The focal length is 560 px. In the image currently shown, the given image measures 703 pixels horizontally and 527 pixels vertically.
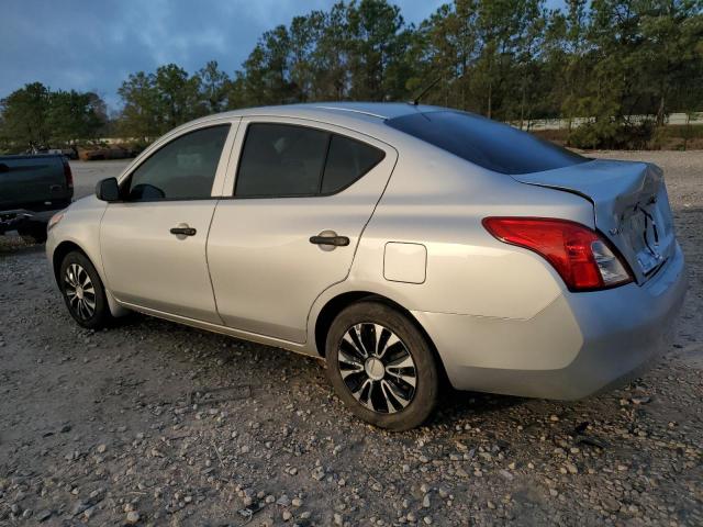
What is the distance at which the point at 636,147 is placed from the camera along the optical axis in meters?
29.3

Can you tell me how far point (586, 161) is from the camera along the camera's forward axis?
10.7 feet

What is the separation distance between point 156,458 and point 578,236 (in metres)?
2.27

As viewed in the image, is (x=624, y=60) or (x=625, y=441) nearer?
(x=625, y=441)

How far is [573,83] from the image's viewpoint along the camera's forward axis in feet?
104

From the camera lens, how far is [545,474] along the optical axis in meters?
2.58

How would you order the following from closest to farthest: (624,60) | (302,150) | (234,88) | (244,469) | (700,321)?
(244,469) → (302,150) → (700,321) → (624,60) → (234,88)

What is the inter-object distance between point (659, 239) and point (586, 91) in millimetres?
31691

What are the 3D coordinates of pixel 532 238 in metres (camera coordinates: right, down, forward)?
(0.76, -0.10, 2.37)

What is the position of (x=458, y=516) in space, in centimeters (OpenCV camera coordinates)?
(44, 105, 234)

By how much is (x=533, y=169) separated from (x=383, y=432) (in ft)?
5.14

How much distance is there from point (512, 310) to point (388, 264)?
62 centimetres

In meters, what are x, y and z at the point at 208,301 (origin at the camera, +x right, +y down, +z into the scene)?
(-0.91, 0.24, 3.59)

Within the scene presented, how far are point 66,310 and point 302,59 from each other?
45.6 m

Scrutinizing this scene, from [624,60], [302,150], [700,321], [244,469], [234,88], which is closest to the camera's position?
[244,469]

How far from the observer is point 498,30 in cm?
3506

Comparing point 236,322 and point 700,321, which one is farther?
point 700,321

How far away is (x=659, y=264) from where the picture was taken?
2.73m

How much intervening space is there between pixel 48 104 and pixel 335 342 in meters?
61.7

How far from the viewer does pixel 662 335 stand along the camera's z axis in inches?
102

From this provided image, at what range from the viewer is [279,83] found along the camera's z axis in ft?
158

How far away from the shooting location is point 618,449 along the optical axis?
2.74 m

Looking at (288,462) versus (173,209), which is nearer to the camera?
(288,462)
